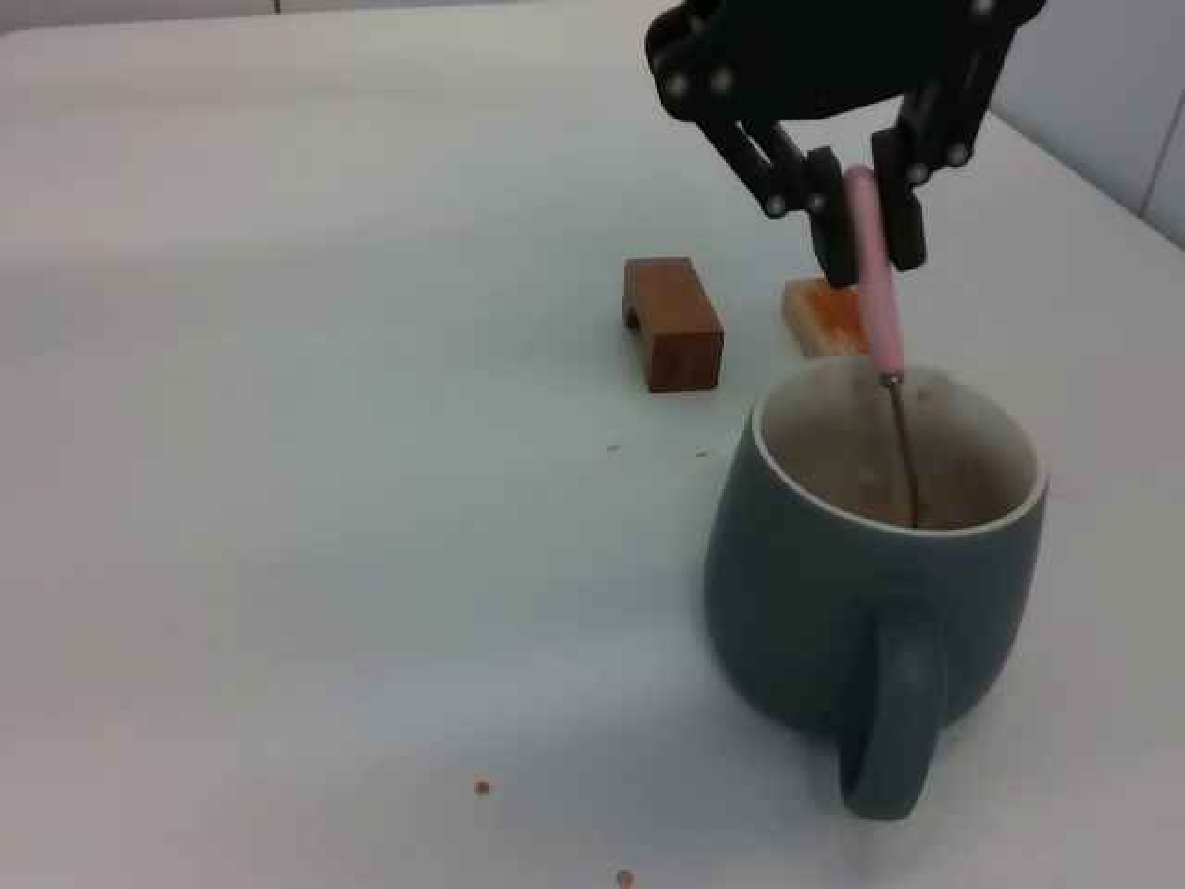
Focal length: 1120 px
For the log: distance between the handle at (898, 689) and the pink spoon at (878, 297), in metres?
0.108 m.
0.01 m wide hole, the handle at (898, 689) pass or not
Nope.
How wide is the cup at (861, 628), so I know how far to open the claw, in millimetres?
87 mm.
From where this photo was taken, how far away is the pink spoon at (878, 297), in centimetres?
31.1 cm.
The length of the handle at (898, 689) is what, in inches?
2.2 in.
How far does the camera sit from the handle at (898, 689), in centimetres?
27.2 cm.
